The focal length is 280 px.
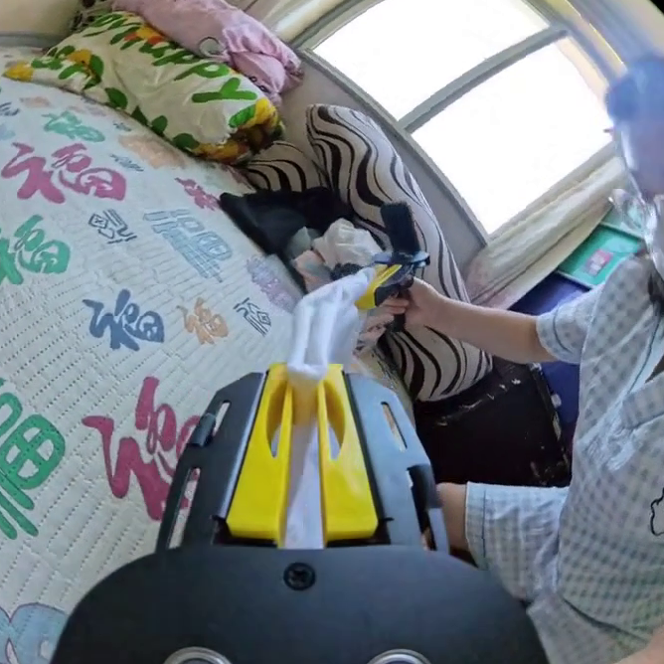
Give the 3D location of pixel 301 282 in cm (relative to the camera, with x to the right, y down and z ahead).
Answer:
(-8.2, -13.5, 75.9)

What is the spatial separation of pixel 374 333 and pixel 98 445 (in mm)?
698

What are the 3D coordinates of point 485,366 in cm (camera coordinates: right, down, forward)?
(53.5, 11.0, 89.0)

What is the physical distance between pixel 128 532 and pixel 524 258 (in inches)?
61.25

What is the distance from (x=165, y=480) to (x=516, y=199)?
6.402 ft

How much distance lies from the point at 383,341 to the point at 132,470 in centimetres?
83.0

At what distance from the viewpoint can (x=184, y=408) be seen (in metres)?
0.282

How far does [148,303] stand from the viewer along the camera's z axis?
1.062ft

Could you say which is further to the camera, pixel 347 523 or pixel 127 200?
pixel 127 200

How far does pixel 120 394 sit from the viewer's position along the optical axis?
23.0cm

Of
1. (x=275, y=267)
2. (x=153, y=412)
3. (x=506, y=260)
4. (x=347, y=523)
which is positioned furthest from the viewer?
(x=506, y=260)

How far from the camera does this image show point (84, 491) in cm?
15.2

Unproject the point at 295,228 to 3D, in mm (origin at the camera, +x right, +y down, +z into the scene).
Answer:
(-100, -297, 769)

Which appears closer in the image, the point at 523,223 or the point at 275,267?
the point at 275,267

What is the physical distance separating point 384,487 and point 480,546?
26.19 inches

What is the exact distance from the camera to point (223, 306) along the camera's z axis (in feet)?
1.453

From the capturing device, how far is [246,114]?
75.4cm

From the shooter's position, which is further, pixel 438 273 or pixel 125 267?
pixel 438 273

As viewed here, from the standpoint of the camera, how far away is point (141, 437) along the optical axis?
0.223 metres

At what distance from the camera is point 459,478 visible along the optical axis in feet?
2.984

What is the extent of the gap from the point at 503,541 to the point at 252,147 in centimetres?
151.3

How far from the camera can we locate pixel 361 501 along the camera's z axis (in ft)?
0.209

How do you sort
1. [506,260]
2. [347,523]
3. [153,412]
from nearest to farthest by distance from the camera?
[347,523] → [153,412] → [506,260]
